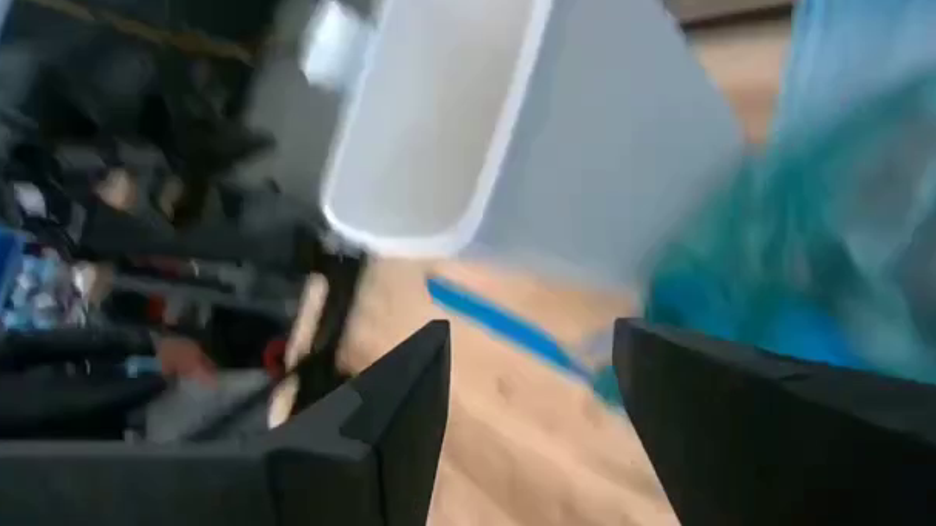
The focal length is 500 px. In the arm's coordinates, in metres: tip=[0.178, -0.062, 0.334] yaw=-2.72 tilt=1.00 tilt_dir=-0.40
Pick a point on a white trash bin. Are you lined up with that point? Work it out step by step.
White trash bin: pixel (538, 138)
Going straight down, the gripper lands at: (867, 383)
Gap right in the image ~ -0.070 m
Gap up in the image ~ 0.115 m
Image right, in the arm's axes = (cos(yaw), sin(yaw)) = (cos(-2.72), sin(-2.72)) = (-0.912, -0.409)
Image up, in the arm's axes = (-sin(yaw), cos(yaw)) = (0.409, -0.912)
Move = gap right * image right + gap up * image up = -0.070 * (-0.912, -0.409) + 0.115 * (0.409, -0.912) = (0.111, -0.076) m
Target = tip + move = (0.178, -0.062) + (0.111, -0.076) = (0.289, -0.138) m
Distance to move = sqrt(0.111**2 + (-0.076)**2) = 0.135 m
Lined up (within 0.02 m)? 0.135 >= 0.02, so no
